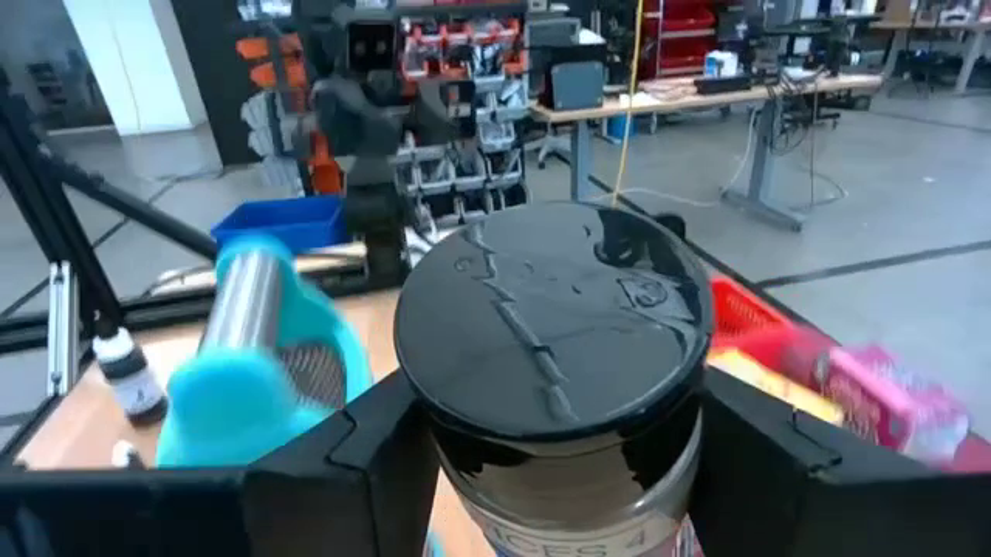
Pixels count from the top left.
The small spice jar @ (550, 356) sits 4.5 cm from the gripper's fingertips.
